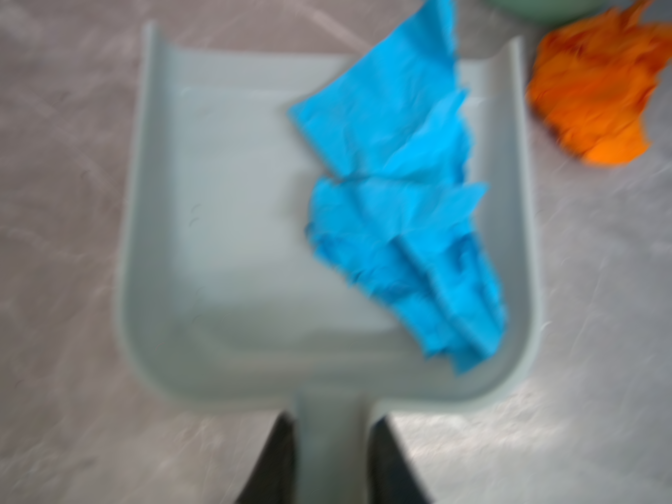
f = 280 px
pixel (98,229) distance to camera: 0.21 m
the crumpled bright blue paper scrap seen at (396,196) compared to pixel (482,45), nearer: the crumpled bright blue paper scrap seen at (396,196)
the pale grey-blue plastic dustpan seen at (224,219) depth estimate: 0.10 m
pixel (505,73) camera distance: 0.10 m
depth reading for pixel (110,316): 0.21 m
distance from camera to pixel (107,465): 0.19 m
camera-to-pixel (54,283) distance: 0.21 m
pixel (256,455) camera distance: 0.19 m
